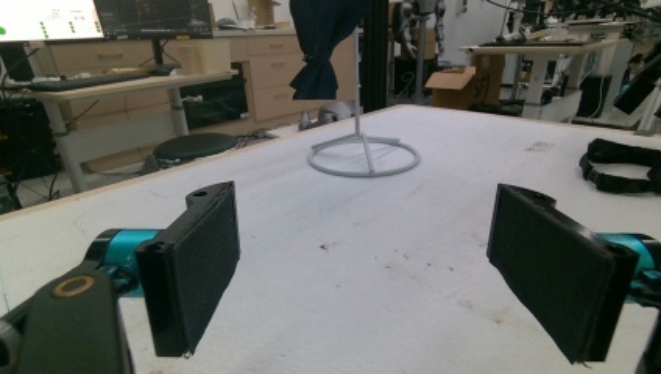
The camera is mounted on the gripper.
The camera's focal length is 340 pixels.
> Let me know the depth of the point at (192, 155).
118.5 cm
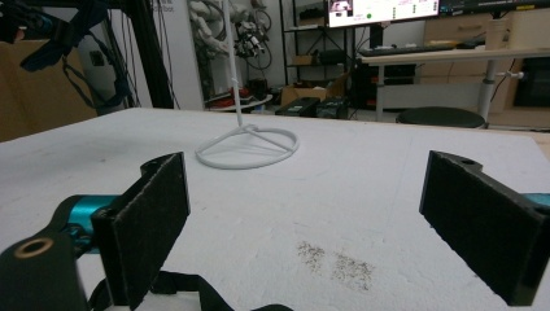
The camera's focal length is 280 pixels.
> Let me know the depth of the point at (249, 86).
323.6 cm
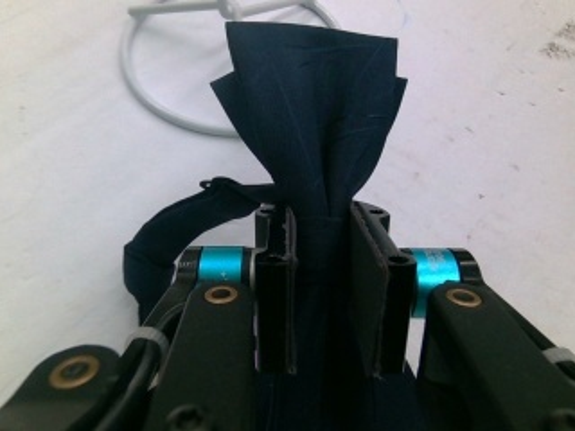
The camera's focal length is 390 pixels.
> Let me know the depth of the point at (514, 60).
26.0 cm
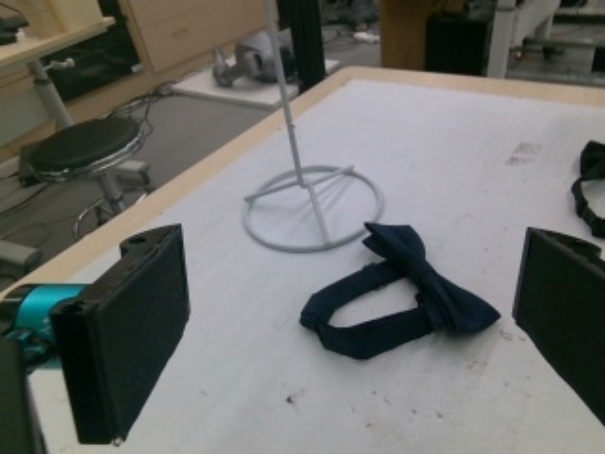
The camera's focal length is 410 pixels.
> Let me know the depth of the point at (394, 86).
61.7 cm
